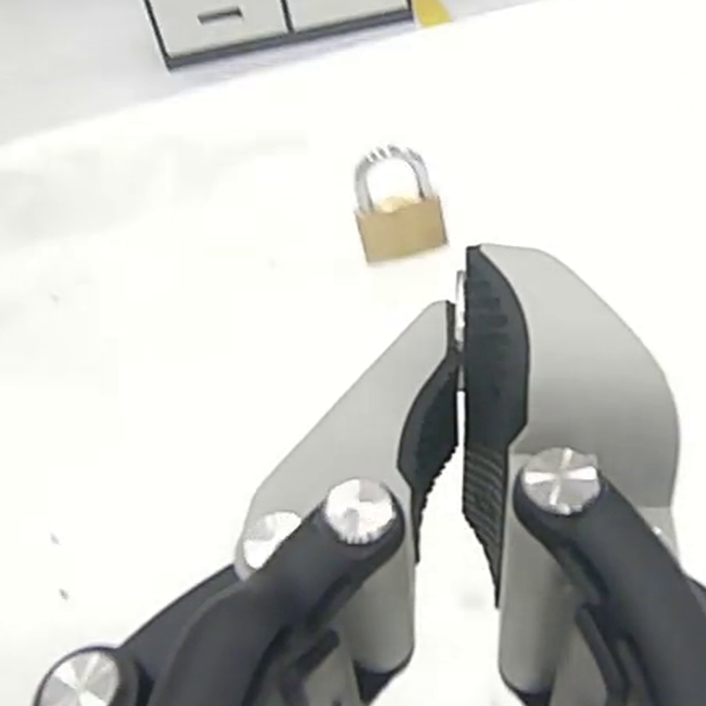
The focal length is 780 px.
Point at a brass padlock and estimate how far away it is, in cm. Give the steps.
Pixel: (400, 227)
Opposite edges: (357, 210), (435, 193)
Apparent size = sqrt((435 - 357)^2 + (210 - 193)^2) = 80 px
True size: about 4.0 cm
Depth = focal length * true size / apparent size = 780 * 4.0 / 80 = 39.0 cm
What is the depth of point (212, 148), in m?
0.53
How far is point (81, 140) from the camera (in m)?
0.57
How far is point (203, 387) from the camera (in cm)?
36.3
